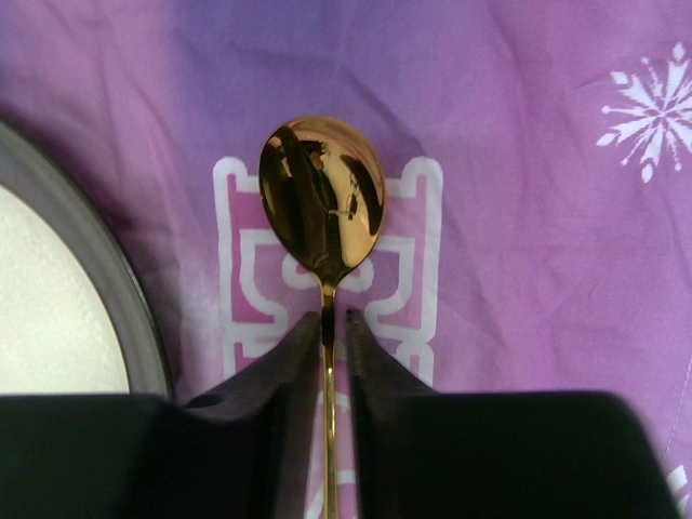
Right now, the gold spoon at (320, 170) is 54 mm from the gripper tips.
